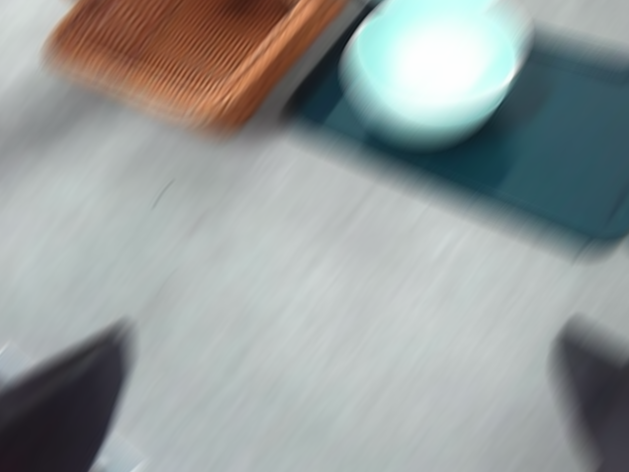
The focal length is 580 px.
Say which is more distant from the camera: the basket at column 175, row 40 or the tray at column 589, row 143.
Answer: the basket
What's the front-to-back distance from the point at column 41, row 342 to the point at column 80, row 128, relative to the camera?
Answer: 9.7 cm
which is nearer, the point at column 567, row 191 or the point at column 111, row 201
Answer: the point at column 567, row 191
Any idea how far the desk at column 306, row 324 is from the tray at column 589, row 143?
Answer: 23.0 cm
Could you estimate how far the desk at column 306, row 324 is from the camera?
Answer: 37.0 cm
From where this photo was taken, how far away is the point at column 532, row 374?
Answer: 32.9 cm
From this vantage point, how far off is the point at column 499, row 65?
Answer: 40.2 cm
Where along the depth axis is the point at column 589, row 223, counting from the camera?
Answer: 36.2 cm
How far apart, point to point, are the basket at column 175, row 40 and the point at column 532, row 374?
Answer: 40.1 cm
